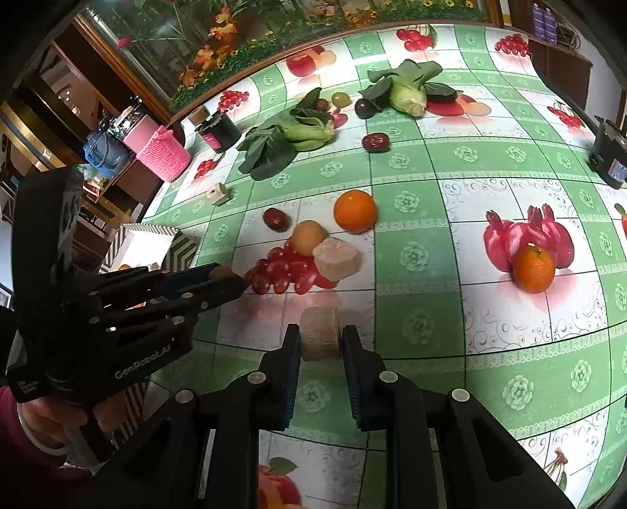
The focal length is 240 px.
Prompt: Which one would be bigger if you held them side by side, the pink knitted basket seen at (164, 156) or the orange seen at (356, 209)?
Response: the pink knitted basket

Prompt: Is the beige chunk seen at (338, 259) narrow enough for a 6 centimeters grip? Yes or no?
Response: yes

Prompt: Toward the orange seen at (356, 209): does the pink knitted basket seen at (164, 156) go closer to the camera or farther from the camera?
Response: closer

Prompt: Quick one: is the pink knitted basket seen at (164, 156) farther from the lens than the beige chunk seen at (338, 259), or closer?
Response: farther

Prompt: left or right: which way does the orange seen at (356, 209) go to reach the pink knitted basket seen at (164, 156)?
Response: left

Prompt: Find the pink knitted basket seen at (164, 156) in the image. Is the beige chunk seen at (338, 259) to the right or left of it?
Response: right

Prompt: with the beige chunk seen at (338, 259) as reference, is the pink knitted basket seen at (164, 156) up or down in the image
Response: up

